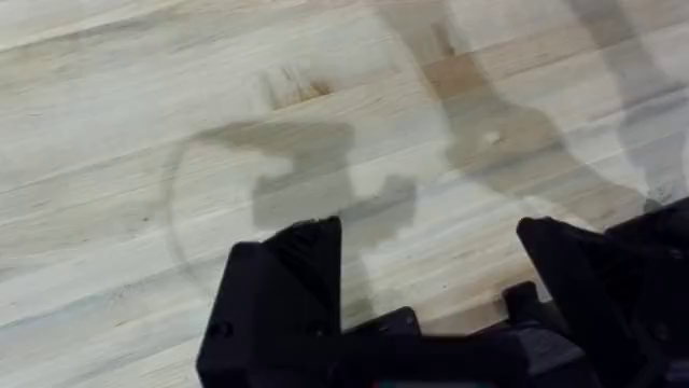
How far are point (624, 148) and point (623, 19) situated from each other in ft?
0.564

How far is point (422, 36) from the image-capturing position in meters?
0.484

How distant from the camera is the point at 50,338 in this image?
0.447m

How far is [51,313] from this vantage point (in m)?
0.444

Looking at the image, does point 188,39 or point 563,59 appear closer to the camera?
point 188,39

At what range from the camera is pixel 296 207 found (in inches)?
18.87

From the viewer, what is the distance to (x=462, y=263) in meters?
0.524

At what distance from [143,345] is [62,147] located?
24.4 centimetres

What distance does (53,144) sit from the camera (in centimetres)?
42.8

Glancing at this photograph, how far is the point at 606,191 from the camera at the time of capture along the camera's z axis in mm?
551

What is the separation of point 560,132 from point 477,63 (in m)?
0.150

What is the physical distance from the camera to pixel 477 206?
0.519m

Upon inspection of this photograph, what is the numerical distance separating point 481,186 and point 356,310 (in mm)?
230

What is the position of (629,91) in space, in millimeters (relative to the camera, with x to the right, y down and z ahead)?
(397, -147, 540)

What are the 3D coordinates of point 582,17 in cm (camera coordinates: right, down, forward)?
(31.9, -23.8, 51.8)

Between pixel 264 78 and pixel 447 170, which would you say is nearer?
pixel 264 78

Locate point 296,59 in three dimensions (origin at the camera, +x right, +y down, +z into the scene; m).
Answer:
(-0.053, -0.162, 0.462)

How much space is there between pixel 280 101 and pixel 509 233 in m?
0.347

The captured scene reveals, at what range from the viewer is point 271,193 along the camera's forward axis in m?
0.472

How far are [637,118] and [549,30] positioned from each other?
0.181 metres

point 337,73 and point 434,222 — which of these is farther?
point 434,222
